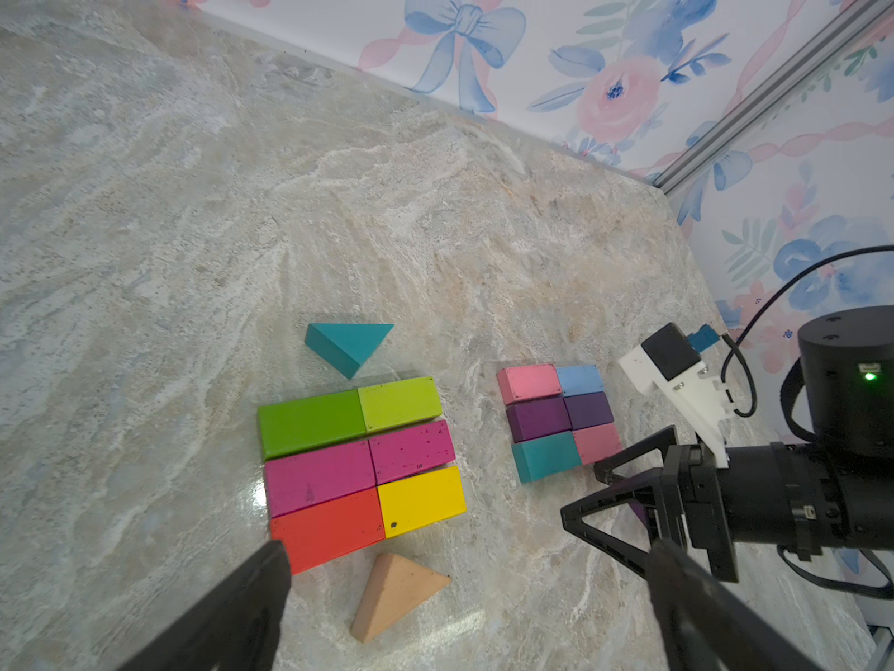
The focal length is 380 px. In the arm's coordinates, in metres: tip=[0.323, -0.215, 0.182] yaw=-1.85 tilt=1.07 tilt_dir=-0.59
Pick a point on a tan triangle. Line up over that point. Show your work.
Tan triangle: pixel (402, 583)
Going straight down, the gripper lands at: (332, 564)
Gap right in the image ≈ 0.034 m
Gap up in the image ≈ -0.009 m
Image right, in the arm's axes = (cos(yaw), sin(yaw)) = (cos(-1.85), sin(-1.85)) = (-0.276, -0.961)
Image up, in the arm's axes = (-sin(yaw), cos(yaw)) = (0.961, -0.276)
Move = gap right · image right + gap up · image up = 0.034 · (-0.276, -0.961) + (-0.009) · (0.961, -0.276) = (-0.018, -0.030) m
Goal = tip + move = (0.323, -0.215) + (-0.018, -0.030) = (0.305, -0.245) m
Distance to move = √((-0.018)² + (-0.030)²) = 0.035 m
Already lined up (within 0.02 m)? 0.035 ≥ 0.02, so no
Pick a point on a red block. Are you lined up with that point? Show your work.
Red block: pixel (335, 527)
Going straight down, the gripper lands at: (332, 564)
Gap right in the image ≈ -0.005 m
Gap up in the image ≈ 0.017 m
Image right, in the arm's axes = (cos(yaw), sin(yaw)) = (cos(-1.85), sin(-1.85)) = (-0.276, -0.961)
Image up, in the arm's axes = (-sin(yaw), cos(yaw)) = (0.961, -0.276)
Move = gap right · image right + gap up · image up = -0.005 · (-0.276, -0.961) + 0.017 · (0.961, -0.276) = (0.018, 0.000) m
Goal = tip + move = (0.323, -0.215) + (0.018, 0.000) = (0.341, -0.215) m
Distance to move = √(0.018² + 0.000²) = 0.018 m
Lined up (within 0.02 m)? 0.018 < 0.02, so yes
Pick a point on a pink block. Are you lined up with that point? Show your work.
Pink block: pixel (317, 476)
Going straight down, the gripper lands at: (332, 564)
Gap right in the image ≈ -0.019 m
Gap up in the image ≈ 0.042 m
Image right, in the arm's axes = (cos(yaw), sin(yaw)) = (cos(-1.85), sin(-1.85)) = (-0.276, -0.961)
Image up, in the arm's axes = (-sin(yaw), cos(yaw)) = (0.961, -0.276)
Move = gap right · image right + gap up · image up = -0.019 · (-0.276, -0.961) + 0.042 · (0.961, -0.276) = (0.046, 0.007) m
Goal = tip + move = (0.323, -0.215) + (0.046, 0.007) = (0.369, -0.208) m
Distance to move = √(0.046² + 0.007²) = 0.047 m
Lined up (within 0.02 m)? 0.047 ≥ 0.02, so no
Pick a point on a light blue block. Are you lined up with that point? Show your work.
Light blue block: pixel (581, 381)
Going straight down, the gripper lands at: (332, 564)
Gap right in the image ≈ 0.212 m
Gap up in the image ≈ 0.150 m
Image right, in the arm's axes = (cos(yaw), sin(yaw)) = (cos(-1.85), sin(-1.85)) = (-0.276, -0.961)
Image up, in the arm's axes = (-sin(yaw), cos(yaw)) = (0.961, -0.276)
Move = gap right · image right + gap up · image up = 0.212 · (-0.276, -0.961) + 0.150 · (0.961, -0.276) = (0.086, -0.245) m
Goal = tip + move = (0.323, -0.215) + (0.086, -0.245) = (0.409, -0.460) m
Distance to move = √(0.086² + (-0.245)²) = 0.260 m
Lined up (within 0.02 m)? 0.260 ≥ 0.02, so no
